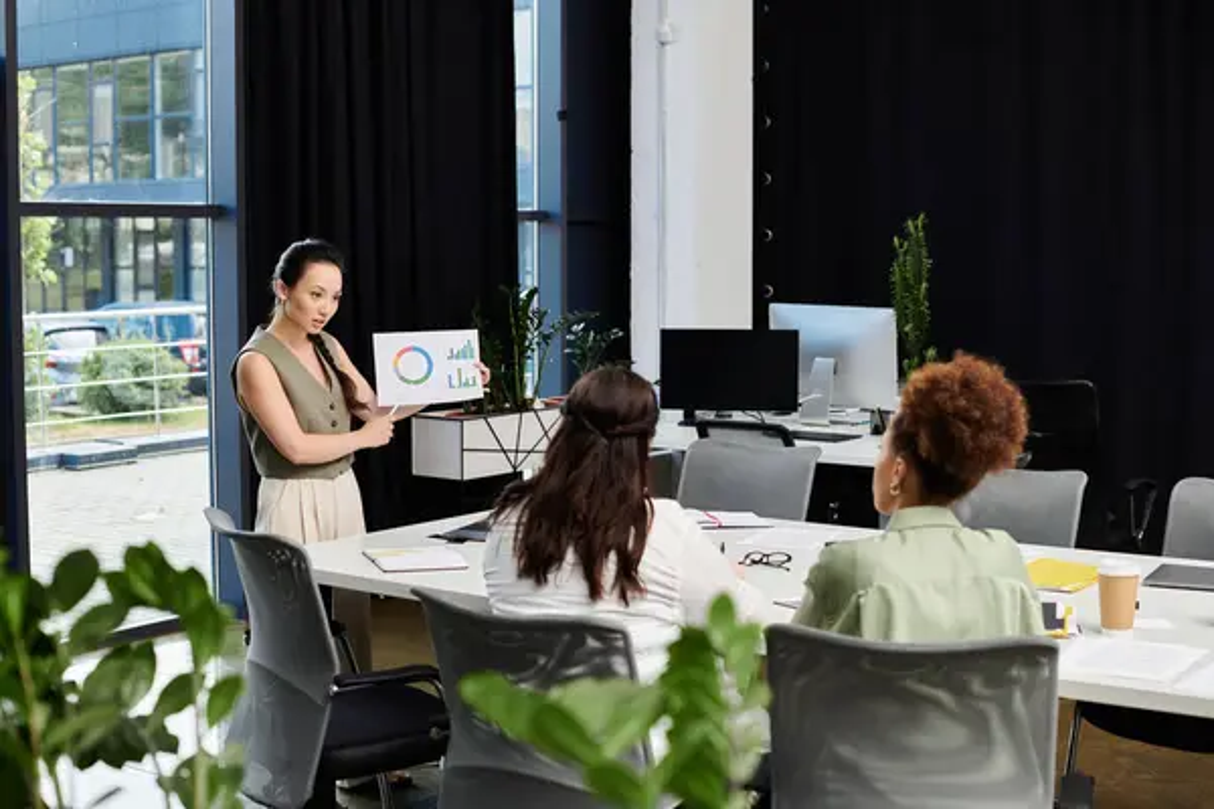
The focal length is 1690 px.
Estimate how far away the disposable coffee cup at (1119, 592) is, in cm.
320.9
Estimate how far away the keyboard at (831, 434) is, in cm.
637.5
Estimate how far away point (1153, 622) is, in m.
3.340
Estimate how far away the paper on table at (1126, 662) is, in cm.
303.9
